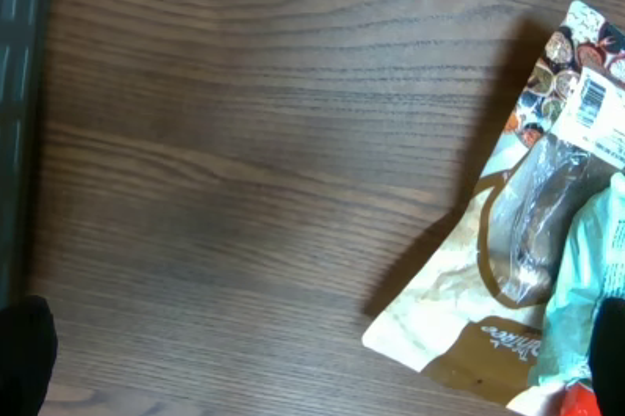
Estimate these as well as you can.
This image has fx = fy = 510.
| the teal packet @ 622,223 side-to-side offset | Right by 0.159 meters |
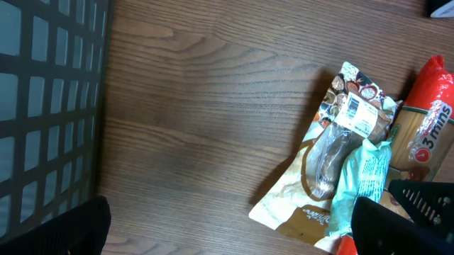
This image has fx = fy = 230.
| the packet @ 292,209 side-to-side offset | Right by 0.083 meters |
